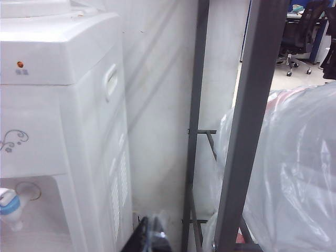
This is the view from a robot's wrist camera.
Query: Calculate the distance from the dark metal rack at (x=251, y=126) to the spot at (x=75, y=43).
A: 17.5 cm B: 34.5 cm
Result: A
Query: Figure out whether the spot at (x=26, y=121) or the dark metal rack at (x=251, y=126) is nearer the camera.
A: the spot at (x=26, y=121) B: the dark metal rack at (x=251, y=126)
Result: B
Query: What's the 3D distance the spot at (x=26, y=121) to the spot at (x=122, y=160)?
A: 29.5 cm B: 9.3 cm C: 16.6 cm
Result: A
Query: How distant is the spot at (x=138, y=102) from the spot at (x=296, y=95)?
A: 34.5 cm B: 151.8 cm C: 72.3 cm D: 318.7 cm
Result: A
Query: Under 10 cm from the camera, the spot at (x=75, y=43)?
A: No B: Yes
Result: A
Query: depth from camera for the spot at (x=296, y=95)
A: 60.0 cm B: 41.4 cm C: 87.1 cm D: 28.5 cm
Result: D
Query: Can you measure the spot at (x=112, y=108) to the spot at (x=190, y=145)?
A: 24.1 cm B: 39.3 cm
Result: A
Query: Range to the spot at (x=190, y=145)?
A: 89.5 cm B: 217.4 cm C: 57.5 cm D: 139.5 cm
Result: C
